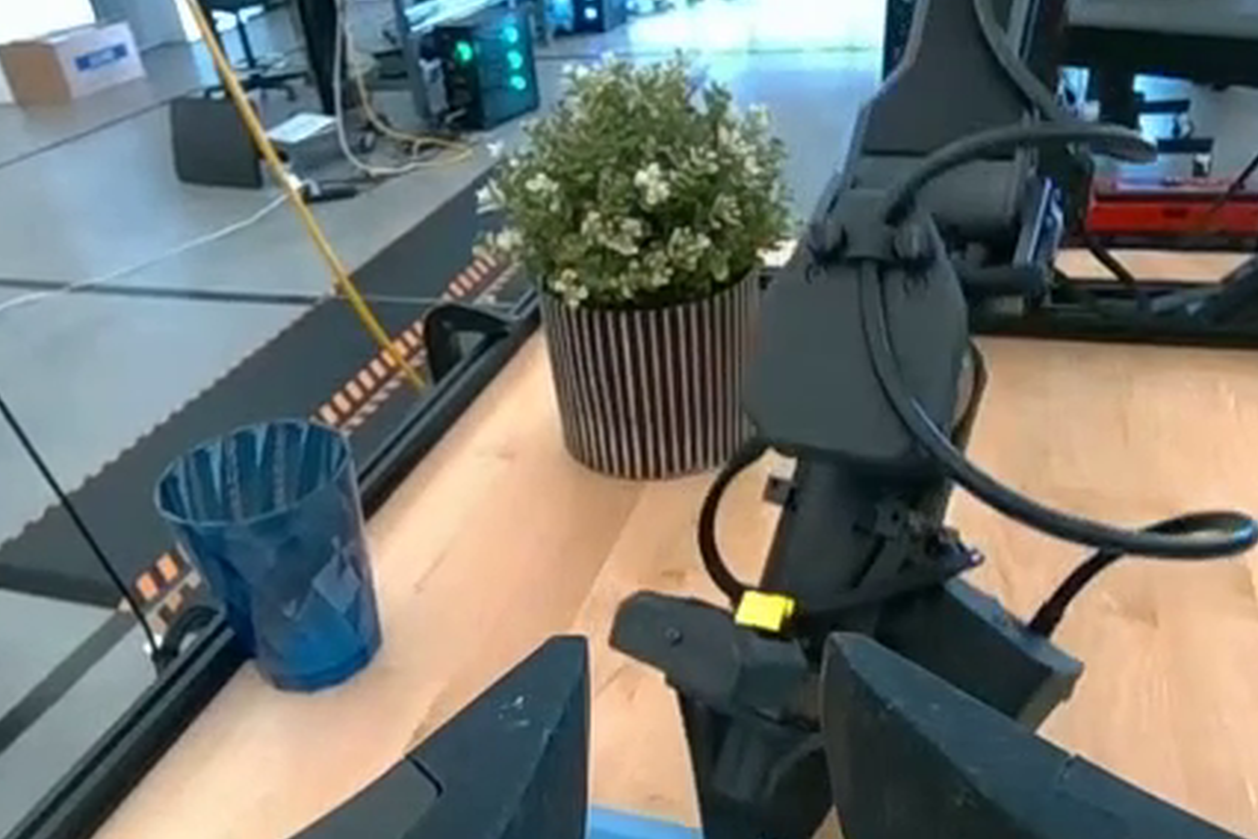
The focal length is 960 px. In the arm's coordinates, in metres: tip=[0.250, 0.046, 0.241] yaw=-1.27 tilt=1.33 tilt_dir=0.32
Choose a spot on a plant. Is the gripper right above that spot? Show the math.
Plant: at (636, 193)
Spot straight below the gripper: below the image
Error right in the image ≈ -0.010 m
Error up in the image ≈ 0.438 m
Image right, in the arm's axes = (cos(yaw), sin(yaw)) = (cos(-1.27), sin(-1.27)) = (0.296, -0.955)
Image up, in the arm's axes = (-sin(yaw), cos(yaw)) = (0.955, 0.296)
Move = error right · image right + error up · image up = -0.010 · (0.296, -0.955) + 0.438 · (0.955, 0.296) = (0.415, 0.139) m
Target = tip + move = (0.250, 0.046) + (0.415, 0.139) = (0.665, 0.185) m
Distance to move = √(0.415² + 0.139²) = 0.438 m
Lined up (within 0.02 m)? 0.438 ≥ 0.02, so no
